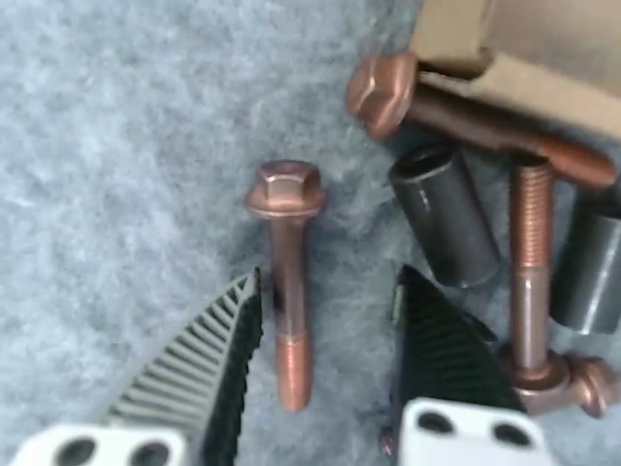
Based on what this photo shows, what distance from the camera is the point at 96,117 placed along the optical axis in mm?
104

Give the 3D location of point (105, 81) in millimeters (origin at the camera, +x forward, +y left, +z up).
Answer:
(101, 47, 36)

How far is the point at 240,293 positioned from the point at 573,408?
0.11 m

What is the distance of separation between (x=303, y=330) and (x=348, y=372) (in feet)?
0.08

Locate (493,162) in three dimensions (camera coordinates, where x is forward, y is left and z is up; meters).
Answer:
(0.119, -0.050, 0.020)

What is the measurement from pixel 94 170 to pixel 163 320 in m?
0.04

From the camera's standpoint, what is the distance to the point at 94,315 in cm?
12.2

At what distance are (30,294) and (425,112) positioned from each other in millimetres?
114

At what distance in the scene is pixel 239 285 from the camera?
0.370 feet

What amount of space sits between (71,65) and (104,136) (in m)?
0.02

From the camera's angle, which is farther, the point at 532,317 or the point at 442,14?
the point at 532,317

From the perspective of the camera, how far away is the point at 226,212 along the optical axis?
0.371 feet

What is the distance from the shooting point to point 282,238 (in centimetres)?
10.9

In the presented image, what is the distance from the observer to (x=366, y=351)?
5.20 inches

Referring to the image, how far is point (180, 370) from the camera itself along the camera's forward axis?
9.0 cm

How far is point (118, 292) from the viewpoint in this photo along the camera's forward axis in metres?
0.12

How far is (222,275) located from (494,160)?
0.08 m

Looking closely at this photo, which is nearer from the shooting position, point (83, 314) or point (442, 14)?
point (442, 14)

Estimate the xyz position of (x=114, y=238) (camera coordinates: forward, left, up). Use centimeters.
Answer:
(11.4, 5.1, 0.0)

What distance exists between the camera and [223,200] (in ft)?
0.37
